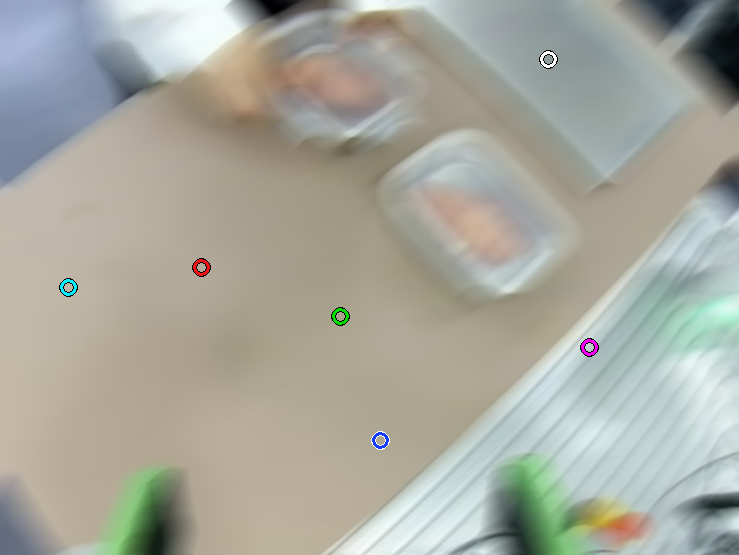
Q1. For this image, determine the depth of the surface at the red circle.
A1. ~654 millimetres.

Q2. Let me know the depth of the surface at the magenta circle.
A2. ~828 millimetres.

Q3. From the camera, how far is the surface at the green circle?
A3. ~654 millimetres.

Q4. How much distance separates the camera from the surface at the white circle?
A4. ~827 millimetres.

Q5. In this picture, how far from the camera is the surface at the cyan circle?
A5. ~625 millimetres.

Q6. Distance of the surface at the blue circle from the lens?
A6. ~613 millimetres.

